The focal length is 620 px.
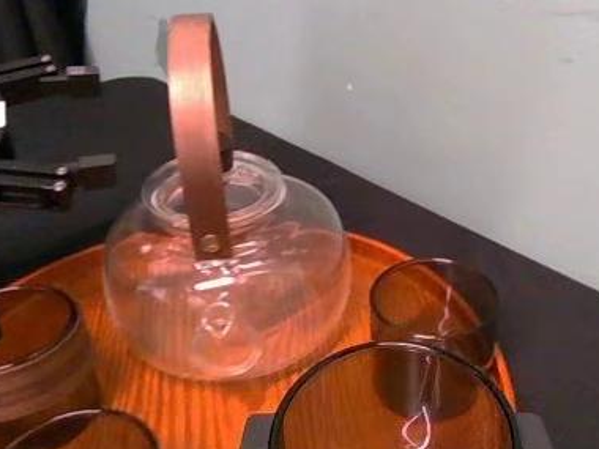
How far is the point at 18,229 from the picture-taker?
0.53 m

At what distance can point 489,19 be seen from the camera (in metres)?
0.41

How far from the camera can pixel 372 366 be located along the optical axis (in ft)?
0.62

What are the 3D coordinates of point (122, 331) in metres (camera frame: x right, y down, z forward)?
(-0.097, 0.059, 0.353)

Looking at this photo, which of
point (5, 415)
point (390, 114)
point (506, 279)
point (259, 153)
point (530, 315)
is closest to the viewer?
point (5, 415)

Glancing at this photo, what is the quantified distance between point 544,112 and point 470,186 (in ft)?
0.30

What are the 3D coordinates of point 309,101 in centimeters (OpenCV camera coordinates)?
(1.1, -11.8, 60.5)

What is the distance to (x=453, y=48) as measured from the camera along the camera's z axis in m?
0.44

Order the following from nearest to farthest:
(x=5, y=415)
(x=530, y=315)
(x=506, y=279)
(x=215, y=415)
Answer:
(x=5, y=415)
(x=215, y=415)
(x=530, y=315)
(x=506, y=279)

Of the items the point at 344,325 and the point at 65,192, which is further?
the point at 344,325

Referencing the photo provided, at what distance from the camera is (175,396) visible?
13.65 inches

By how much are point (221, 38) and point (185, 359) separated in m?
0.45

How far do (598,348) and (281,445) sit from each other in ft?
0.83

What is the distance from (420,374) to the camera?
189 mm

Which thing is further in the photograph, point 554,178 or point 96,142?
point 96,142

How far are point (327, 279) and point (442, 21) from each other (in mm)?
219

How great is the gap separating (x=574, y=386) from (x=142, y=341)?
0.24 m

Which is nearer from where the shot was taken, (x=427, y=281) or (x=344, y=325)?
(x=427, y=281)

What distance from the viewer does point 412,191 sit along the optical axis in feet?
1.74

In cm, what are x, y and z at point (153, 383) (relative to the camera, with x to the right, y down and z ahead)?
(-8.1, 9.0, 35.7)

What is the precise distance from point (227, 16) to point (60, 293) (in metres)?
0.42

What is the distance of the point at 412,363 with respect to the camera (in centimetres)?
18.8

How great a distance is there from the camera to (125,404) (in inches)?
13.63
